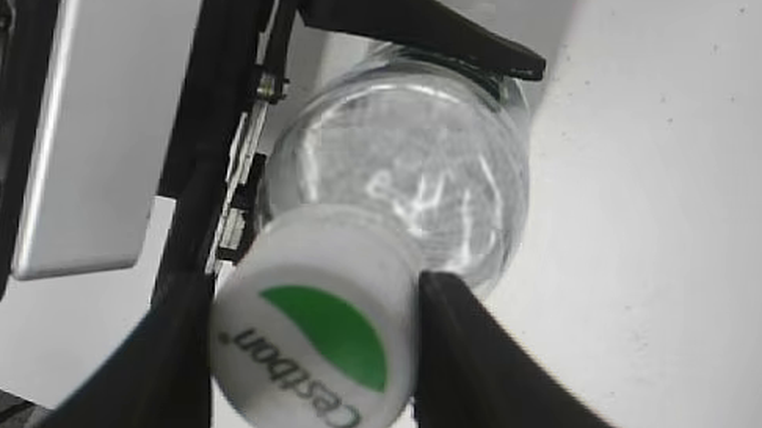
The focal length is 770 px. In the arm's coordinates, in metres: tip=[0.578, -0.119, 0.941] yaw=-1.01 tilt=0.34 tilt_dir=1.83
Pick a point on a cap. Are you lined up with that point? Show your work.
Cap: at (314, 353)
Where the gripper would land: (317, 336)
Offset right in the picture ≈ 0.004 m
Offset up in the picture ≈ 0.006 m (as if seen from straight overhead; perspective puts the point's pixel below the landing spot)
Picture right, in the arm's axes = (cos(yaw), sin(yaw)) = (cos(-1.01), sin(-1.01)) = (0.532, -0.847)
Picture up, in the arm's axes = (-sin(yaw), cos(yaw)) = (0.847, 0.532)
Move = offset right * picture right + offset up * picture up = 0.004 * (0.532, -0.847) + 0.006 * (0.847, 0.532) = (0.007, 0.000) m
New position = tip + move = (0.578, -0.119) + (0.007, 0.000) = (0.585, -0.119) m
Distance to move = sqrt(0.007^2 + 0.000^2) = 0.007 m
Lined up (within 0.02 m)? 0.007 < 0.02, so yes
